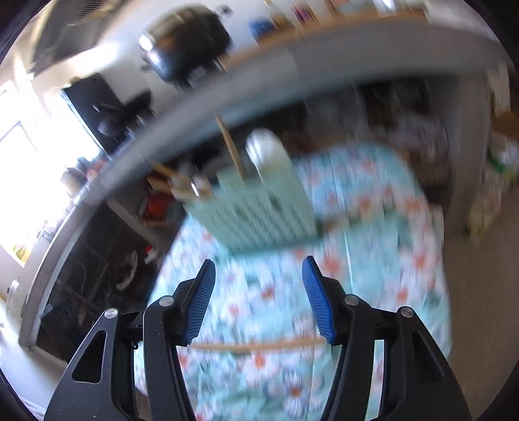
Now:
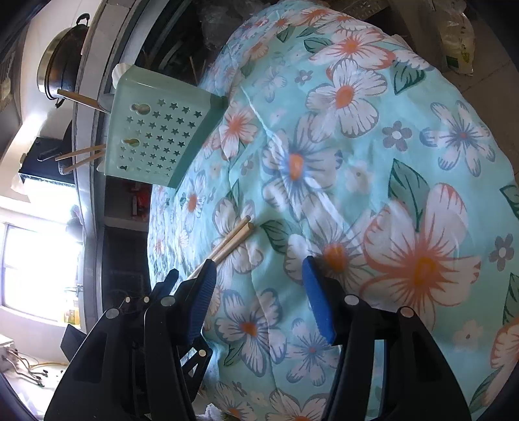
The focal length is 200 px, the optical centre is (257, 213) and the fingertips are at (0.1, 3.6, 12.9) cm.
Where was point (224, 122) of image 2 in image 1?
[322, 254]
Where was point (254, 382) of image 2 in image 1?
out of view
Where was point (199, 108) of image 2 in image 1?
[307, 226]
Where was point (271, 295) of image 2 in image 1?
[320, 377]
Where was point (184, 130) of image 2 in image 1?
[285, 233]
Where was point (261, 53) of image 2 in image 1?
[369, 215]
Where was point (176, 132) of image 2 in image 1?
[279, 232]
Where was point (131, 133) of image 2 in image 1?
[245, 205]
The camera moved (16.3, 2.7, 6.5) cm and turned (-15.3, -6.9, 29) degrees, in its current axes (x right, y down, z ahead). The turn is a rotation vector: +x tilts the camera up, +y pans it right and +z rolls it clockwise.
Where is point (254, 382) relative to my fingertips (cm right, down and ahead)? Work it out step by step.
Same point in image 1: out of view, so can't triangulate
Estimated depth ≈ 11.3 cm
Right of the camera ≈ -0.2 cm
Down from the camera ≈ 13.0 cm
From the fingertips = (right, down, depth) − fingertips = (-0.2, 13.0, 11.3) − (0.1, 3.6, 12.9) = (-0.3, 9.4, -1.6) cm
Between the fingers? no
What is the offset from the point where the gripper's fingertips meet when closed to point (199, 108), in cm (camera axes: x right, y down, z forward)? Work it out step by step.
Same point in image 1: (307, 226)
Lens distortion: too large to triangulate
Estimated depth ≈ 20.9 cm
Right of the camera ≈ -6.9 cm
Down from the camera ≈ -12.7 cm
From the fingertips = (right, down, depth) − fingertips = (-6.9, -12.7, 20.9) − (0.1, 3.6, 12.9) = (-7.0, -16.3, 8.0) cm
Between the fingers? no
